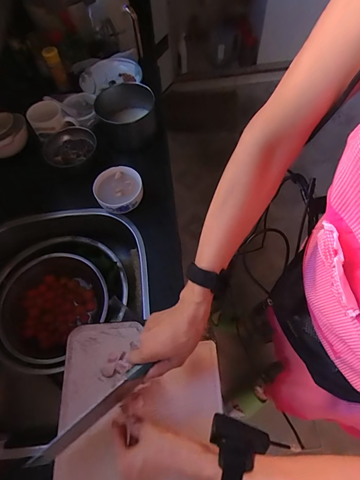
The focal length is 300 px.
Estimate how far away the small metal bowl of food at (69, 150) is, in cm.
69.3
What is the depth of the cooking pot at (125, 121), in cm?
73.1
